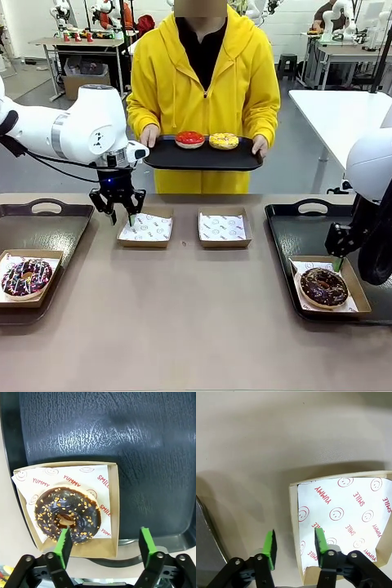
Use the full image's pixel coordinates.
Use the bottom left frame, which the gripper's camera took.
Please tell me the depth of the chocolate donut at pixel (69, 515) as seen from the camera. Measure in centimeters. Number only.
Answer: 18.1
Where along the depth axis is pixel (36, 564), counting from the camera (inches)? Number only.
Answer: 3.5
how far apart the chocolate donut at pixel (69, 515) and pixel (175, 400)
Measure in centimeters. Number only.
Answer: 20.3
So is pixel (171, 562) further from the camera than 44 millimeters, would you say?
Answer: Yes.
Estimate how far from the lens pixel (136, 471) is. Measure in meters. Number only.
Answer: 0.191
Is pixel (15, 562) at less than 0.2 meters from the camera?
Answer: No.
